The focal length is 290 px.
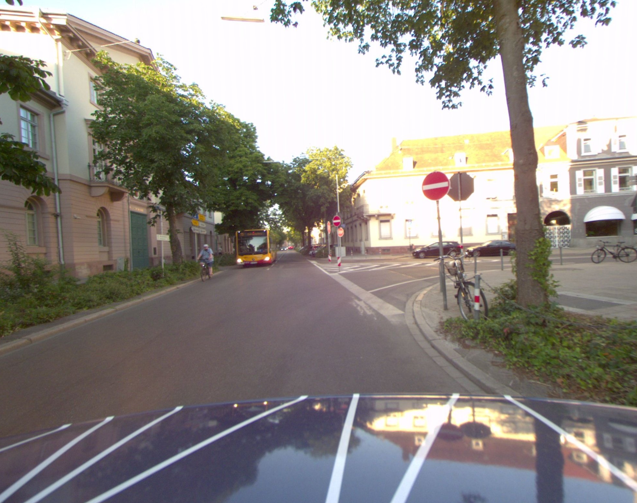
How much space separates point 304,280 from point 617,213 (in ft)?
96.7

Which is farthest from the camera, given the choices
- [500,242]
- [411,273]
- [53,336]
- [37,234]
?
[500,242]

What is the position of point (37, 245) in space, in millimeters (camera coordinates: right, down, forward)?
(-13546, -327, 16439)

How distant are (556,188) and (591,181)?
3.04 meters

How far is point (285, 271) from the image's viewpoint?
18.6 metres

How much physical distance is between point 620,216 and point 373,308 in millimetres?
30539

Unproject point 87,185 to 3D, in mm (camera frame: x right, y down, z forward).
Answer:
(-12818, -3776, 18546)

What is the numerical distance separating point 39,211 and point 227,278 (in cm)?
930

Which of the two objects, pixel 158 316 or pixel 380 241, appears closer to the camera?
pixel 158 316

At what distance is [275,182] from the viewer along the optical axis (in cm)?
3120

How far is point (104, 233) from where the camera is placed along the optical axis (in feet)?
67.4

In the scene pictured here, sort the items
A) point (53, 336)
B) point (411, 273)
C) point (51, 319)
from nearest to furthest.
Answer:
point (53, 336)
point (51, 319)
point (411, 273)

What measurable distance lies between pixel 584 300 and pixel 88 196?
23.0 metres

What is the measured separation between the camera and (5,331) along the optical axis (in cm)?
644

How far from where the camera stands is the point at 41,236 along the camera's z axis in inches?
649

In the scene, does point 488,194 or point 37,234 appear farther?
point 488,194

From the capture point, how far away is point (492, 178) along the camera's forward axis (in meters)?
27.2

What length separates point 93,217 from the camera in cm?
1898

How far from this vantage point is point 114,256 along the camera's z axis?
2089cm

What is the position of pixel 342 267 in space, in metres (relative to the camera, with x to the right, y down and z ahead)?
(1.67, 1.07, 19.09)

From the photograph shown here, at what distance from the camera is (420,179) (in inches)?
1151

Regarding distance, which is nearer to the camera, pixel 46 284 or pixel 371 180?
pixel 46 284

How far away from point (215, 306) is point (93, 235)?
14.2 metres
